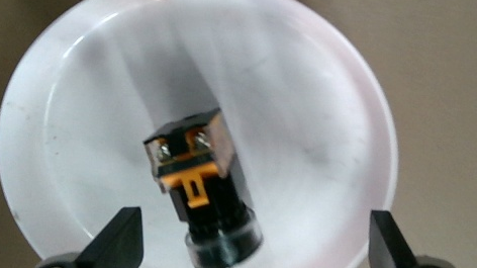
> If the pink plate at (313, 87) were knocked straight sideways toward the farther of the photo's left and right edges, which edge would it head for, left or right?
left
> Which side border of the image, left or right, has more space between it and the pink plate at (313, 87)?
left
